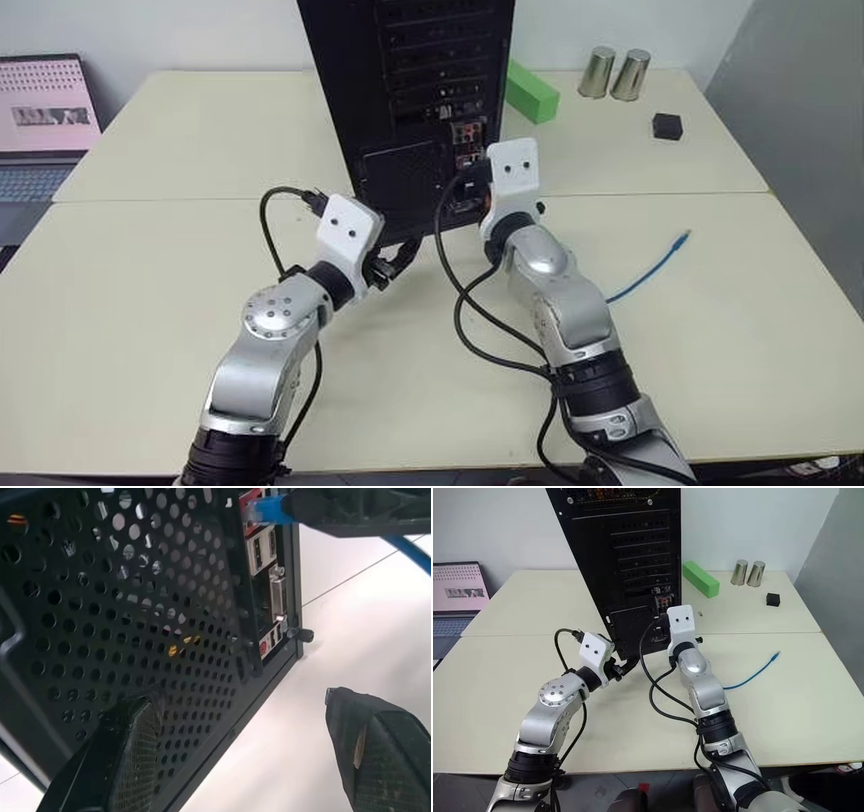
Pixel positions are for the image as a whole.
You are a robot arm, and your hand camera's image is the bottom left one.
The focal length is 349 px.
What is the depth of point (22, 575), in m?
0.094
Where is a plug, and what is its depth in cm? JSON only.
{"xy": [275, 511], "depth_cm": 15.6}
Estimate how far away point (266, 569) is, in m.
0.198
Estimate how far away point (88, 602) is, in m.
0.113
